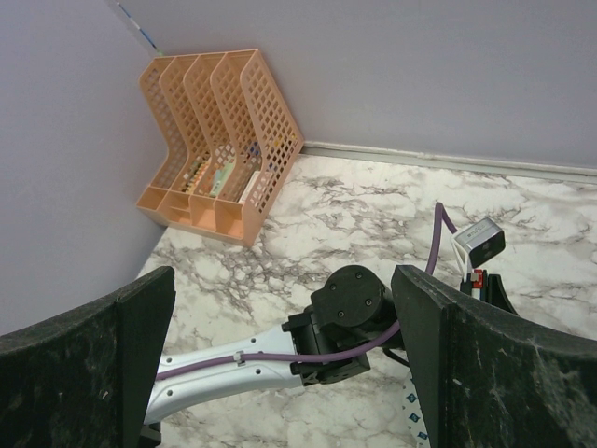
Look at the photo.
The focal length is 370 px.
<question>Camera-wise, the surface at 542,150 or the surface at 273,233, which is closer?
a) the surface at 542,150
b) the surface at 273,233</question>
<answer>a) the surface at 542,150</answer>
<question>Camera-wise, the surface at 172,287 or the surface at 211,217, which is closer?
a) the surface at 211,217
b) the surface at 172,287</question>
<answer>b) the surface at 172,287</answer>
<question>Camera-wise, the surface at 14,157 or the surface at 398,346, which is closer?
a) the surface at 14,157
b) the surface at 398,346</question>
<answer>b) the surface at 398,346</answer>
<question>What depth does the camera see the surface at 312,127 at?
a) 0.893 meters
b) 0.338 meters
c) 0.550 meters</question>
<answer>a) 0.893 meters</answer>
